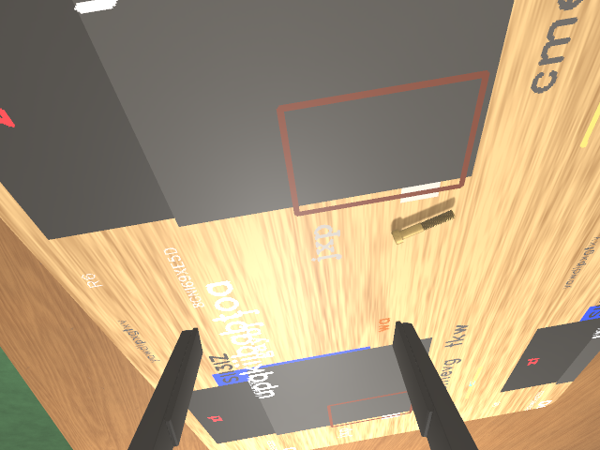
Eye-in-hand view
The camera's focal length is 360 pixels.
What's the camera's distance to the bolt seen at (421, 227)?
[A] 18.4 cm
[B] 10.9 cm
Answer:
A
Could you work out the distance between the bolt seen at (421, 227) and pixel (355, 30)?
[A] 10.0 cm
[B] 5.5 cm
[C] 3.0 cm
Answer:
A
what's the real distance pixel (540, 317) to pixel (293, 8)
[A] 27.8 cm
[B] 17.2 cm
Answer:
A
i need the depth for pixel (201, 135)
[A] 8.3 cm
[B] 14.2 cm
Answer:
B
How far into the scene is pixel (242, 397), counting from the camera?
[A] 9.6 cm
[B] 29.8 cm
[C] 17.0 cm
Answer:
B
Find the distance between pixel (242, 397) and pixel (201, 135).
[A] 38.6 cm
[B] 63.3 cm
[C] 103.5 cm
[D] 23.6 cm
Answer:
D
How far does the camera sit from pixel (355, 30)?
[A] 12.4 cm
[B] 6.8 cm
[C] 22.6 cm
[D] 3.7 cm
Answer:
A
